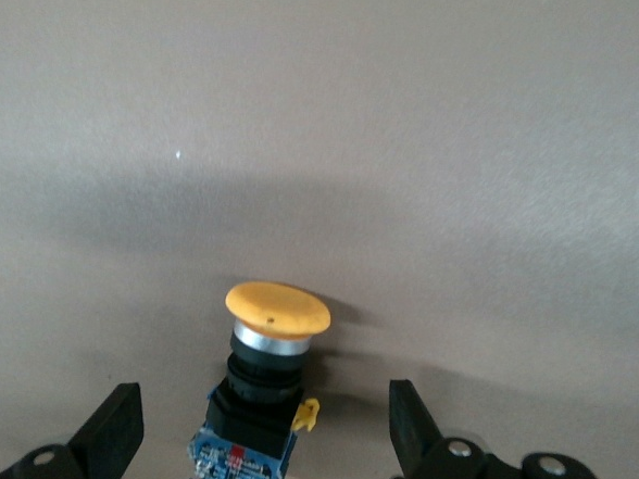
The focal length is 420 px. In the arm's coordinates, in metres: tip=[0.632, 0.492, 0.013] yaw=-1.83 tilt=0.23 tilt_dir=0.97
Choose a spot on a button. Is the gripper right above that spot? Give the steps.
Button: at (270, 391)
Where the gripper would land: (265, 388)
Error right in the picture ≈ 0.006 m
Error up in the picture ≈ 0.005 m
Picture right, in the arm's axes = (cos(yaw), sin(yaw)) = (cos(-1.83), sin(-1.83)) = (-0.256, -0.967)
Picture up, in the arm's axes = (-sin(yaw), cos(yaw)) = (0.967, -0.256)
Move = error right * picture right + error up * picture up = 0.006 * (-0.256, -0.967) + 0.005 * (0.967, -0.256) = (0.003, -0.007) m
New position = tip + move = (0.632, 0.492) + (0.003, -0.007) = (0.635, 0.485) m
Length of the move = sqrt(0.003^2 + (-0.007)^2) = 0.008 m
Lined up (within 0.02 m)? 0.008 < 0.02, so yes
